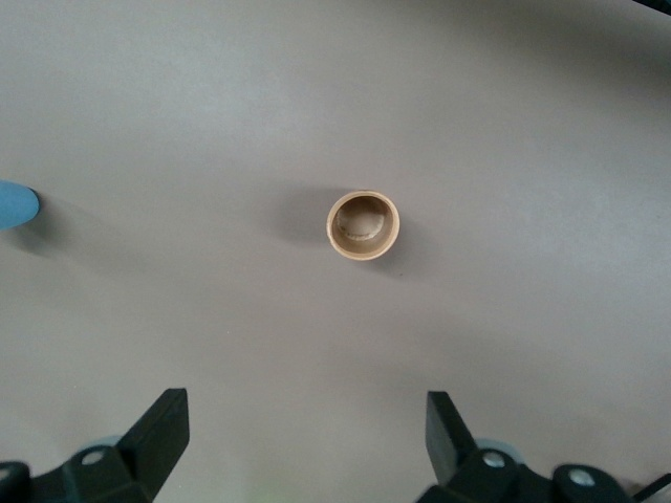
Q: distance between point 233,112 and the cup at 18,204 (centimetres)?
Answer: 31.4
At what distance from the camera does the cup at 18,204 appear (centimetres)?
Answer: 54.1
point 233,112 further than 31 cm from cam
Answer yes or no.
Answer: Yes
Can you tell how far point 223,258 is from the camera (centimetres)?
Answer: 60.1
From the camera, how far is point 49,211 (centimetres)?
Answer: 59.8
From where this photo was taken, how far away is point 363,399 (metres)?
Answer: 0.630
